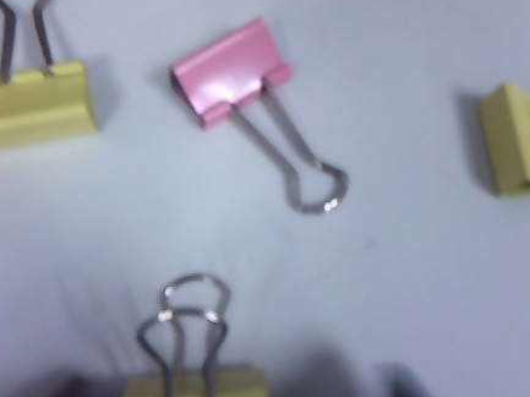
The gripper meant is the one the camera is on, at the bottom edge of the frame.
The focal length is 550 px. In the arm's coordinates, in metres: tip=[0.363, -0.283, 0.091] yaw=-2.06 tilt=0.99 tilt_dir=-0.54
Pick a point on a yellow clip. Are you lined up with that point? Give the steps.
Yellow clip: at (32, 105)
Going straight down, the gripper lands at: (239, 393)
Offset right in the picture ~ -0.047 m
Offset up in the picture ~ 0.053 m
Picture right, in the arm's axes = (cos(yaw), sin(yaw)) = (cos(-2.06), sin(-2.06)) = (-0.470, -0.883)
Picture up, in the arm's axes = (-sin(yaw), cos(yaw)) = (0.883, -0.470)
Move = offset right * picture right + offset up * picture up = -0.047 * (-0.470, -0.883) + 0.053 * (0.883, -0.470) = (0.069, 0.017) m
New position = tip + move = (0.363, -0.283) + (0.069, 0.017) = (0.432, -0.266) m
Distance to move = sqrt(0.069**2 + 0.017**2) = 0.071 m
Lined up (within 0.02 m)? 0.071 >= 0.02, so no
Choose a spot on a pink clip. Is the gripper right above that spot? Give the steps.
Pink clip: at (225, 75)
Going straight down, the gripper lands at: (239, 393)
Offset right in the picture ~ -0.008 m
Offset up in the picture ~ 0.066 m
Picture right, in the arm's axes = (cos(yaw), sin(yaw)) = (cos(-2.06), sin(-2.06)) = (-0.470, -0.883)
Picture up, in the arm's axes = (-sin(yaw), cos(yaw)) = (0.883, -0.470)
Move = offset right * picture right + offset up * picture up = -0.008 * (-0.470, -0.883) + 0.066 * (0.883, -0.470) = (0.062, -0.024) m
New position = tip + move = (0.363, -0.283) + (0.062, -0.024) = (0.425, -0.307) m
Distance to move = sqrt(0.062**2 + (-0.024)**2) = 0.066 m
Lined up (within 0.02 m)? 0.066 >= 0.02, so no
